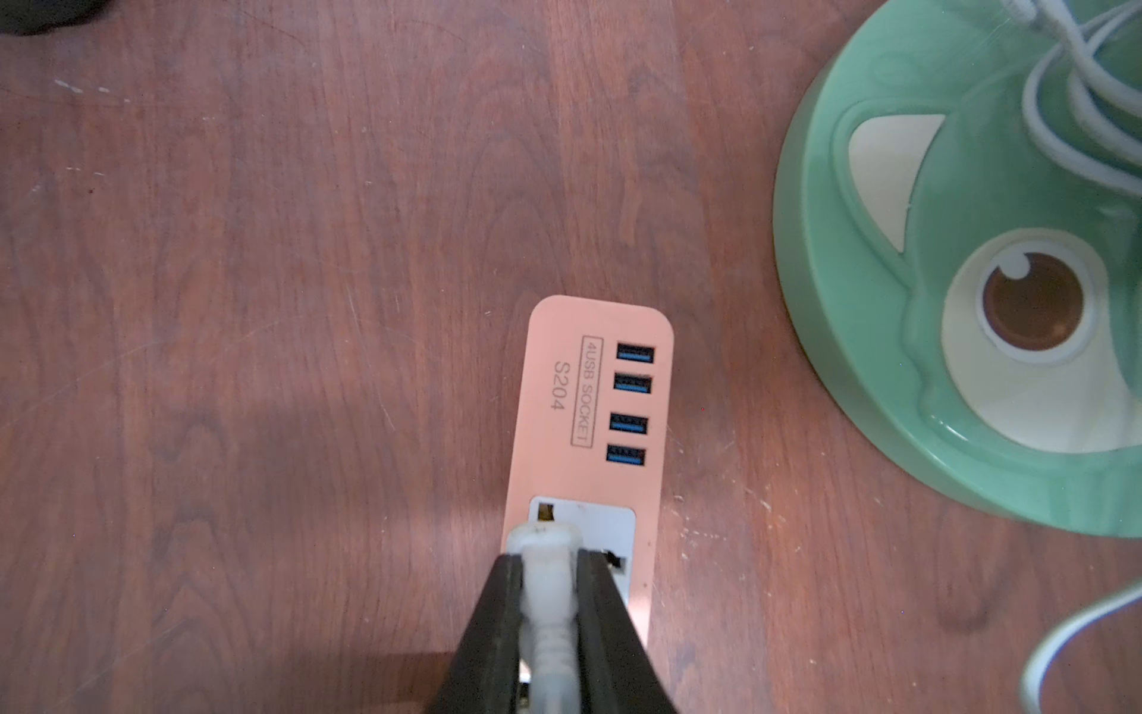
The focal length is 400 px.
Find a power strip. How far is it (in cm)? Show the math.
Pixel: (589, 452)
Endpoints: (512, 461), (662, 475)
Span in the image = √((662 - 512)² + (475 - 461)²) = 151 px
Real span ≈ 6.1 cm
Depth = focal length × real span / span in the image = 400 × 6.1 / 151 = 16.2 cm
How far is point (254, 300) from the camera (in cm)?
17.1
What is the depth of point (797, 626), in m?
0.16
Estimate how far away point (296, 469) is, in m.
0.16
